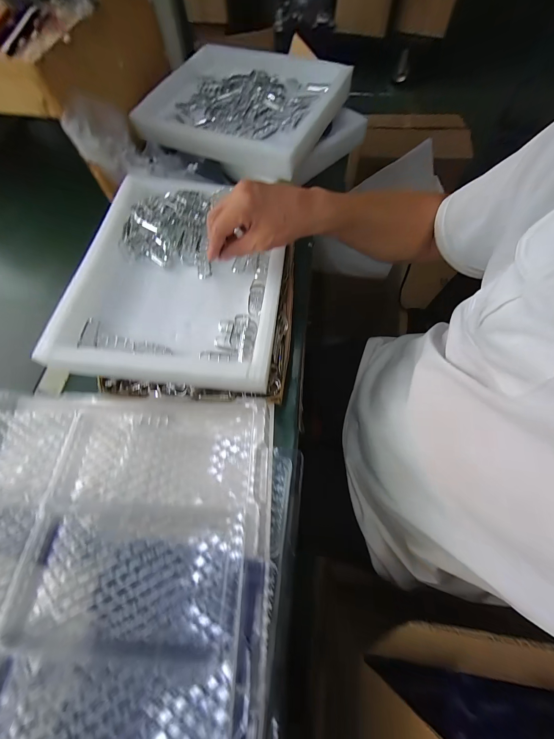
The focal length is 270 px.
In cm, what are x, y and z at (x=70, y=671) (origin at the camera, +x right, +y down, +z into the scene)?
(-17.0, 24.8, 22.1)

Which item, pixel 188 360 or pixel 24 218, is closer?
pixel 188 360

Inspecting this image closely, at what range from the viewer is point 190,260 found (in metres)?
0.417

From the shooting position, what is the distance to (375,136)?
4.184 feet

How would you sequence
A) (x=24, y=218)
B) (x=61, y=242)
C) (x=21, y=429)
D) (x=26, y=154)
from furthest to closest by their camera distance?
(x=61, y=242) → (x=24, y=218) → (x=26, y=154) → (x=21, y=429)

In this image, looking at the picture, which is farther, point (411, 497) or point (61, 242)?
point (61, 242)

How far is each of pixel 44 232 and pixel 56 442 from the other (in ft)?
2.286

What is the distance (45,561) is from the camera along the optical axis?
0.257 meters

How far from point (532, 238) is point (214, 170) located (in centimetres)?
54.2

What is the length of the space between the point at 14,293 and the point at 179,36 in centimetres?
76.8

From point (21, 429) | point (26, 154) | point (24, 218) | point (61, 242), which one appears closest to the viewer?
point (21, 429)

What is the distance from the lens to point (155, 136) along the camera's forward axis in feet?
1.749

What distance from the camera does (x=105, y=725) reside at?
0.211 m

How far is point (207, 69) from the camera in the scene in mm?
578

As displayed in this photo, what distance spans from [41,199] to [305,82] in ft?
2.171

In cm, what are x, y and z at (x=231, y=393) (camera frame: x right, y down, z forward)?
(-6.0, 3.2, 35.7)

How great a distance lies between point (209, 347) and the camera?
1.155 ft

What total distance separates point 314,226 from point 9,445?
0.432m

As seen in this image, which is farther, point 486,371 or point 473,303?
point 473,303

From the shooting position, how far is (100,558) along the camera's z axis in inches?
10.06

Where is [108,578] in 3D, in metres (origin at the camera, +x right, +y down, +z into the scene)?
(-0.156, 0.193, 0.248)

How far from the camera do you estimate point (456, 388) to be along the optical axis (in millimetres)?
282

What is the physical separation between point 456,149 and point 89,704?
1.867 metres
